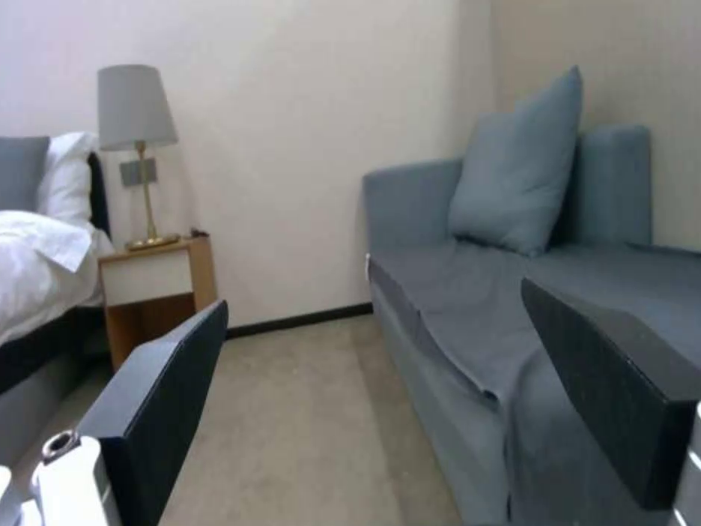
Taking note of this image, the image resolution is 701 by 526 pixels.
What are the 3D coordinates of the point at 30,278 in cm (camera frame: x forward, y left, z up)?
(119.2, 105.4, -3.8)

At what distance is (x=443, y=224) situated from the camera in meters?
1.826

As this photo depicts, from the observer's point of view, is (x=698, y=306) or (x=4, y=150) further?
(x=4, y=150)

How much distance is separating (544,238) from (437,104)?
3.215ft

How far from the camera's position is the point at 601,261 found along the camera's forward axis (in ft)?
3.287

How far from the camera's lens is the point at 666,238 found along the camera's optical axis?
109.4 cm

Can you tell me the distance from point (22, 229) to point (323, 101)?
130.9cm

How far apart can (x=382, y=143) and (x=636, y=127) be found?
1116 millimetres

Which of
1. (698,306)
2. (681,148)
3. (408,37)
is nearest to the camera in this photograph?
(698,306)

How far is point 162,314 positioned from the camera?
1869 mm

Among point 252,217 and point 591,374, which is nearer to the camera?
point 591,374

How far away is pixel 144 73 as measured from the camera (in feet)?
5.041

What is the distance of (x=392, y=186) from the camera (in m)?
1.827

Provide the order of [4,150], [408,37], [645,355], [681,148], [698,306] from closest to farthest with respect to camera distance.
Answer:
[645,355] → [698,306] → [681,148] → [4,150] → [408,37]

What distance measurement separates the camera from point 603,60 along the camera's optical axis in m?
1.261

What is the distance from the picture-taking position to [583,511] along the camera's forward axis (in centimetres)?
46.7

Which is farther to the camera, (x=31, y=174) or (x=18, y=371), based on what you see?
(x=31, y=174)

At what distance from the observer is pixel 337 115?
192.0 cm

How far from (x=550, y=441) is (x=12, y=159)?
6.490 ft

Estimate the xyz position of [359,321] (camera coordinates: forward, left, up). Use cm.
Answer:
(195.7, -4.8, -23.3)

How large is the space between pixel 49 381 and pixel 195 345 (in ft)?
5.734

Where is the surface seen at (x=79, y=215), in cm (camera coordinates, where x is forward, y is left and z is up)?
(164.5, 122.9, 16.2)

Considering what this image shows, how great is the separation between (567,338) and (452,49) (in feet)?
6.864
